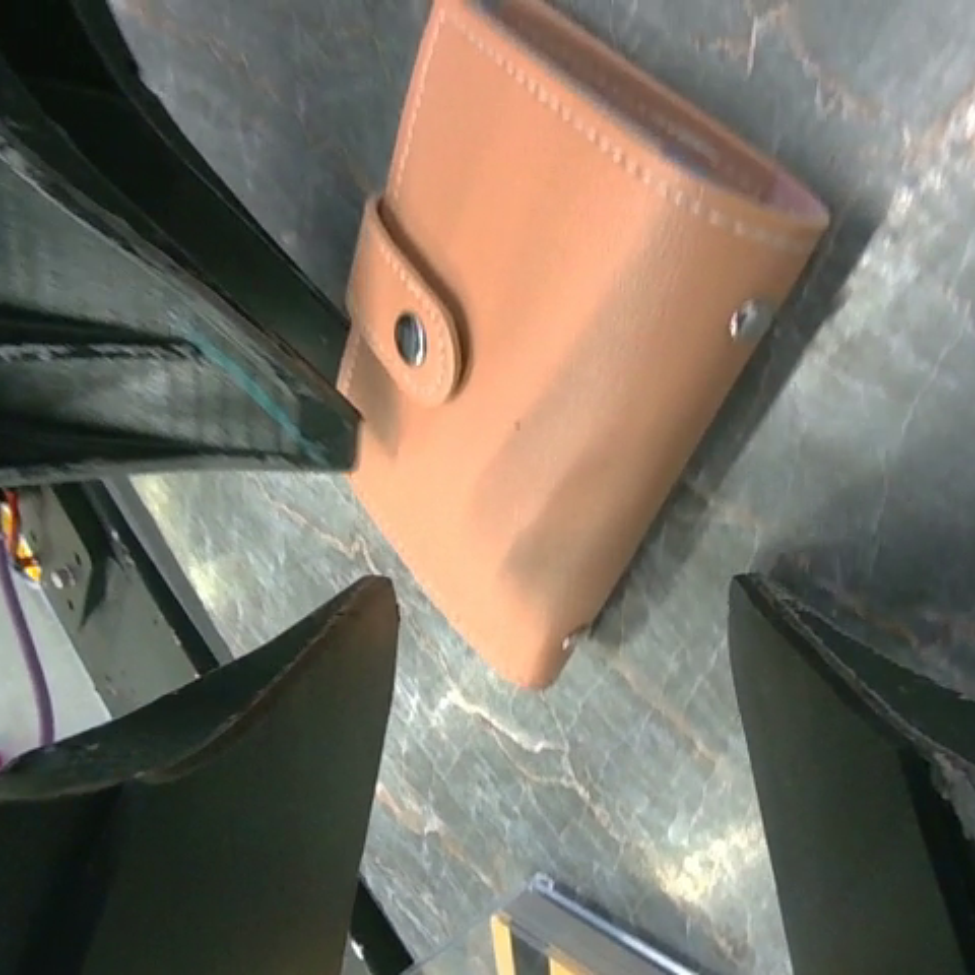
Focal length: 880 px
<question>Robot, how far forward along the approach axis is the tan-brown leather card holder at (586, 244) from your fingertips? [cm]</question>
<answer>Around 2.5 cm to go.</answer>
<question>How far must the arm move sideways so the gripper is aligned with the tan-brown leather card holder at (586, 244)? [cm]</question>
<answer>Should be 0.3 cm right.</answer>
